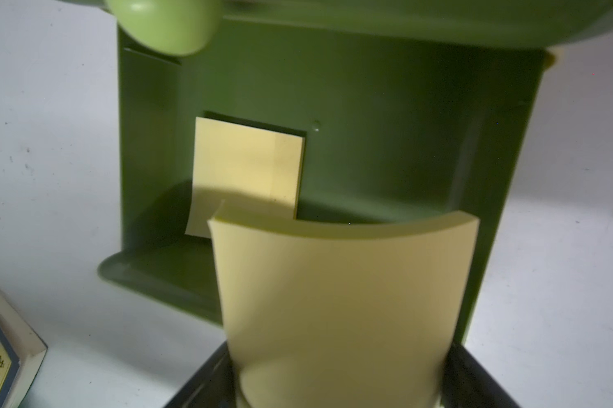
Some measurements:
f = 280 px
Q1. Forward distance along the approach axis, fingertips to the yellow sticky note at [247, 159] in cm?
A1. 10.9 cm.

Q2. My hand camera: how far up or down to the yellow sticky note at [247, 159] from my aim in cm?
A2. Up 2.8 cm.

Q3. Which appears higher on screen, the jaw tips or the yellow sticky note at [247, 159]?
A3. The yellow sticky note at [247, 159].

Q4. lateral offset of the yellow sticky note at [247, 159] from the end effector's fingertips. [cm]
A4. Left 5.9 cm.

